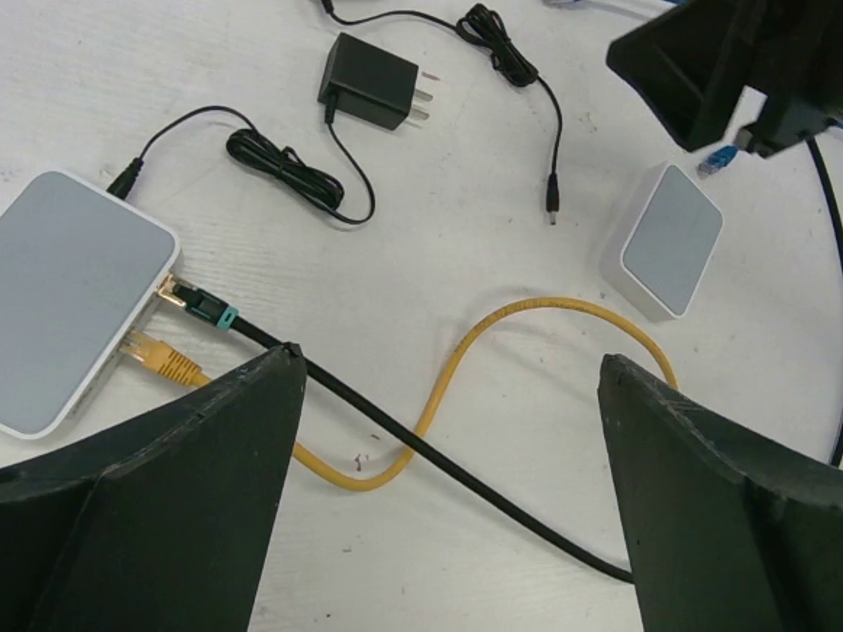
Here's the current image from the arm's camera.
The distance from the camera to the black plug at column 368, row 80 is 34.8cm.
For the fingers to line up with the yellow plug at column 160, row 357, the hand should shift 13.9cm to the left.
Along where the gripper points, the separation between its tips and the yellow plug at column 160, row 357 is 7.6cm.
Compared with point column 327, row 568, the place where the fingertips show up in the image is higher.
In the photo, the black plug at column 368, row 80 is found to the left of the gripper.
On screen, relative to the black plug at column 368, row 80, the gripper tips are lower.
